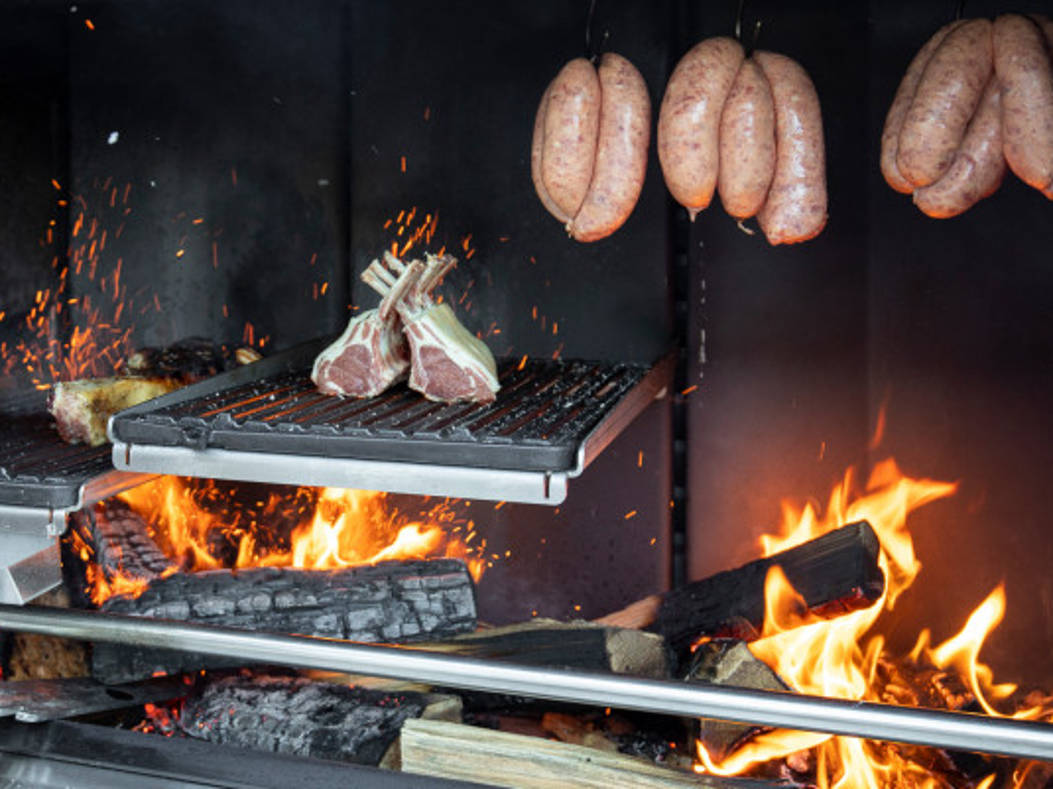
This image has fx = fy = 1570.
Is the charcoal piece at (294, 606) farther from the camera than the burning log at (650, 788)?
Yes
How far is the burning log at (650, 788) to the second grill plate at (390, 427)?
0.30 metres
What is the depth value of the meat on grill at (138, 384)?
1.31 metres
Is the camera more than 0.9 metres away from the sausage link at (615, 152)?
Yes
